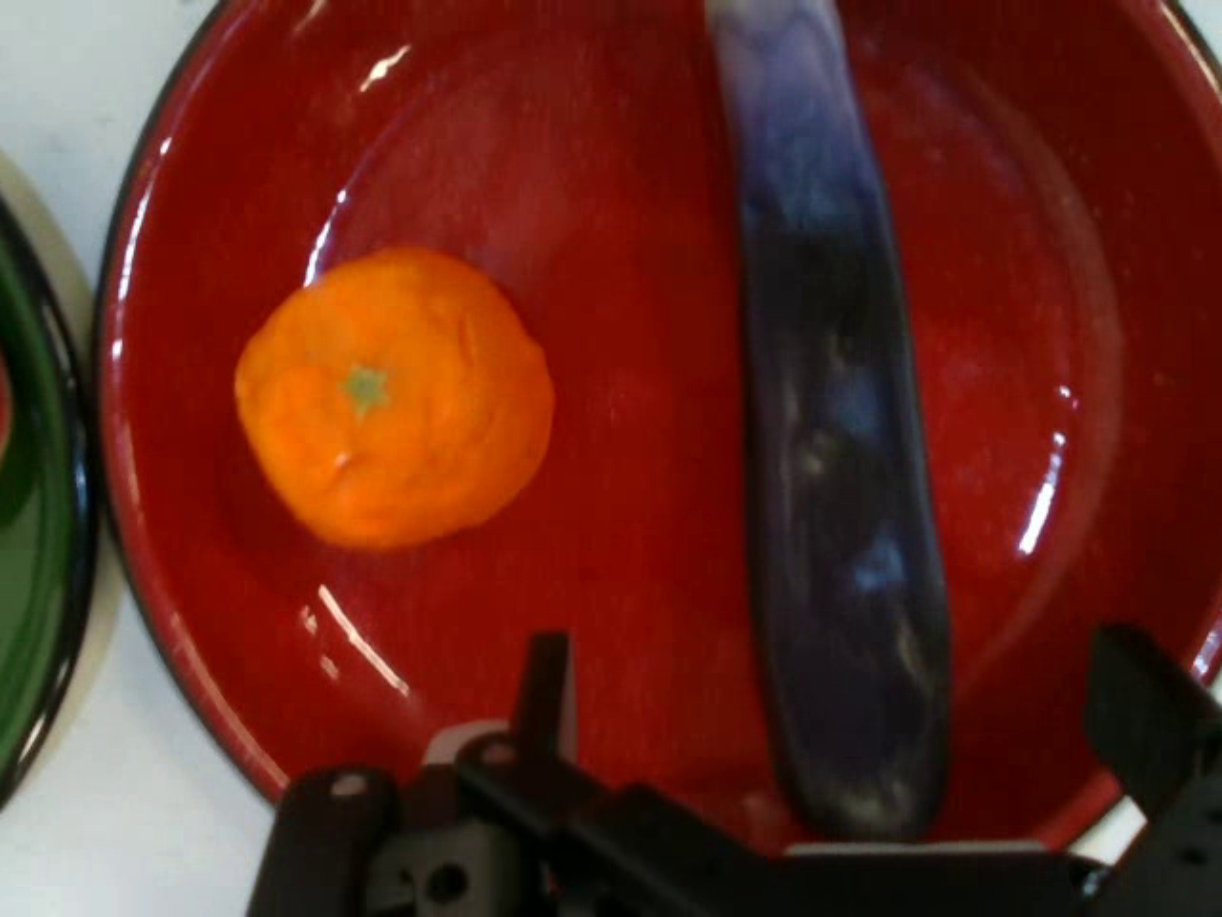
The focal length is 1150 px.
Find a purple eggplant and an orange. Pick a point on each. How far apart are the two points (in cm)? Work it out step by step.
Purple eggplant: at (833, 478), depth: about 23.3 cm
Orange: at (392, 398), depth: about 22.3 cm
Offset across the image: about 8.9 cm
Depth offset = 23.3 - 22.3 = 1.0 cm
Total distance = sqrt(offset across the image^2 + depth offset^2) = sqrt(8.9^2 + 1.0^2) = 9.0 cm
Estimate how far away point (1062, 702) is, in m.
0.248
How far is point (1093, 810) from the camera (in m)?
0.232
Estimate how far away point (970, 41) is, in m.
0.254
